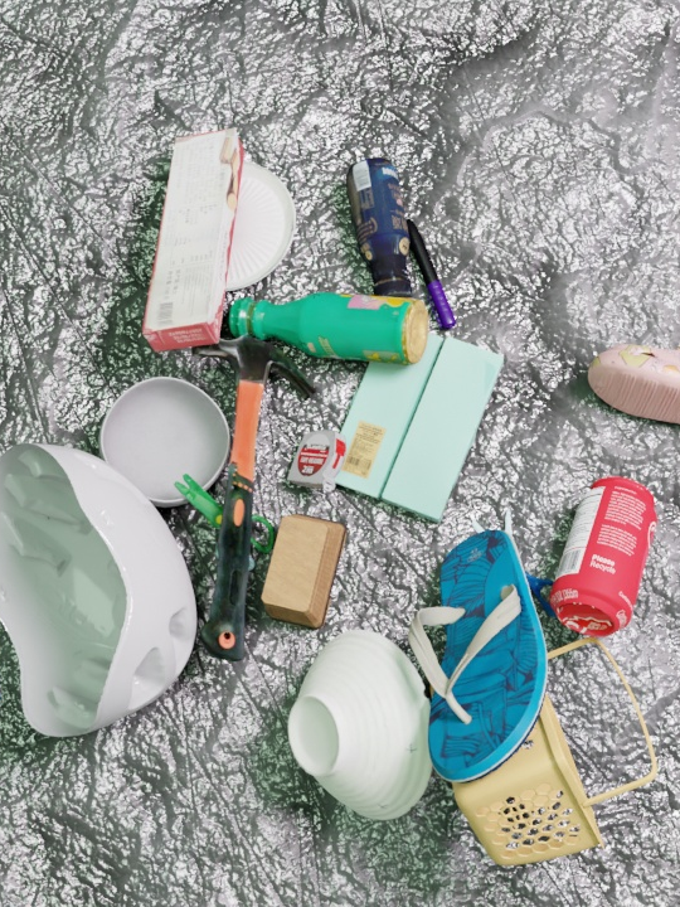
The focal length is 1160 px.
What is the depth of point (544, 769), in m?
0.95
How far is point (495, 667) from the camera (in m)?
1.00
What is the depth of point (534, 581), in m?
1.14
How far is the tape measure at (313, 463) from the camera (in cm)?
119.1
